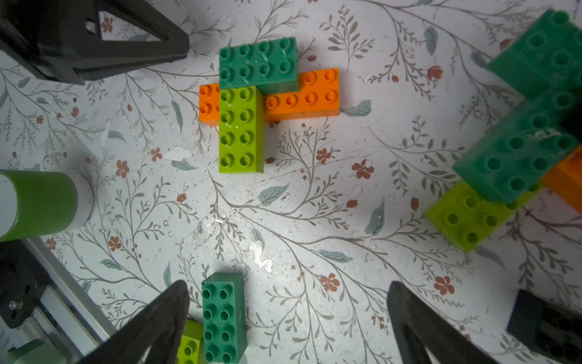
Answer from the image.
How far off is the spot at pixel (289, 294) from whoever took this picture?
18.6 centimeters
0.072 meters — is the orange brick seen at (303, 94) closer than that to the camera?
No
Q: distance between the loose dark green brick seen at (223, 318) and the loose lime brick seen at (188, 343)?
4.3 centimeters
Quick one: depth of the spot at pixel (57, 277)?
23.9 centimeters
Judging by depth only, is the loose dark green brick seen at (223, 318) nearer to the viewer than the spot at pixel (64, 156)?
Yes
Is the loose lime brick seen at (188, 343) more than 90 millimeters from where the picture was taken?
Yes
